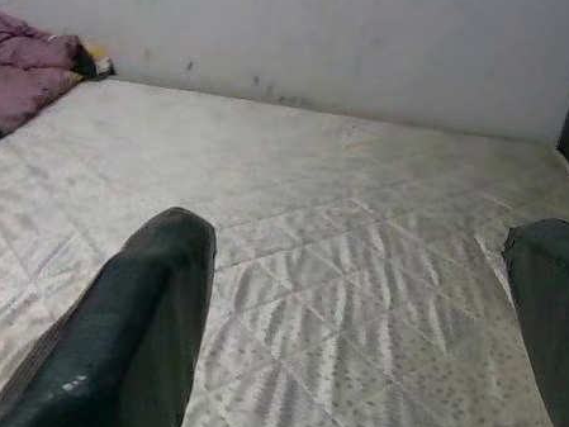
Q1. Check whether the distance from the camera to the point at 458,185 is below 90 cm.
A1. No

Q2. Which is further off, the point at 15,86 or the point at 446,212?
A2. point at 15,86

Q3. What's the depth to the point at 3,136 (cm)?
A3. 109.6

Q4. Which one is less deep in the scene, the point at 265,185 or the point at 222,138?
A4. point at 265,185

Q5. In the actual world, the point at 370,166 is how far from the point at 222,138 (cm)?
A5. 34.2

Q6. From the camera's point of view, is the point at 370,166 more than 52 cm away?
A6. Yes

